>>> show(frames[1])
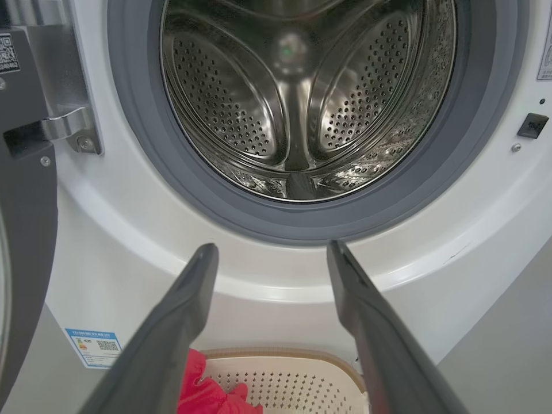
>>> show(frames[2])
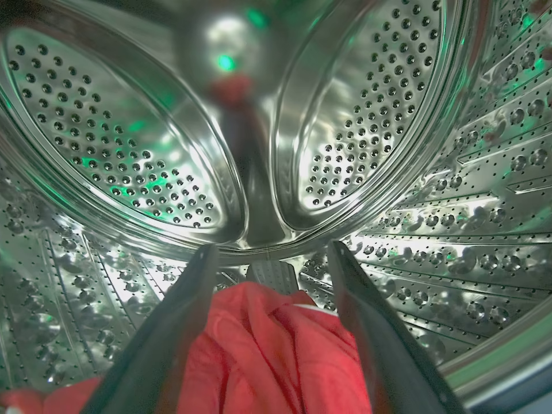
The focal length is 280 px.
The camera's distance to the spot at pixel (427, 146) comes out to 334 millimetres.
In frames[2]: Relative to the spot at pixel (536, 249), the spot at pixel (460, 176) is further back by 84 millimetres.
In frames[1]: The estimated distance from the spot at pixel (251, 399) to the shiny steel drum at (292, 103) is 484 millimetres.
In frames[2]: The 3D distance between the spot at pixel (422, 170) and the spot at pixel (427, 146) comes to 29 millimetres.
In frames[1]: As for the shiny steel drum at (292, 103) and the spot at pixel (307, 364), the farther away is the shiny steel drum at (292, 103).
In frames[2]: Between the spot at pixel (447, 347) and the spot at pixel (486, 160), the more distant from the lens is the spot at pixel (486, 160).
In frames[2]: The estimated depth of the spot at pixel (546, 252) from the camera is 203 millimetres.
